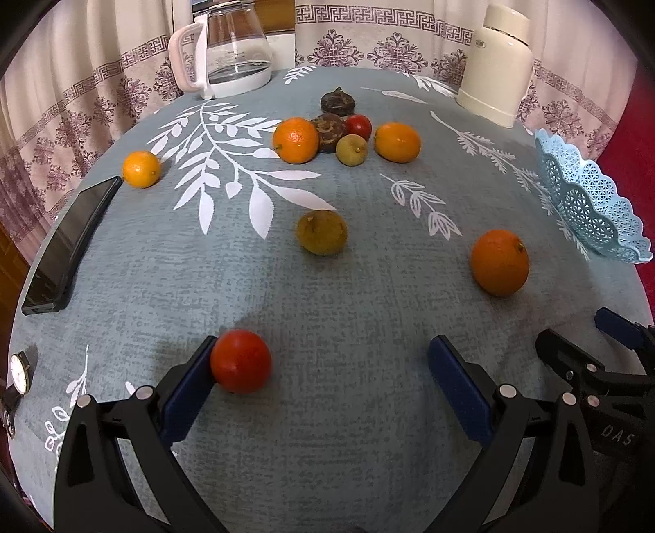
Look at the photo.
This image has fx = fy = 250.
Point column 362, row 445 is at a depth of 8.5 centimetres.
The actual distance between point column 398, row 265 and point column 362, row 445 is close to 9.6 centimetres.
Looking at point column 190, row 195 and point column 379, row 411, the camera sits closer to point column 379, row 411.
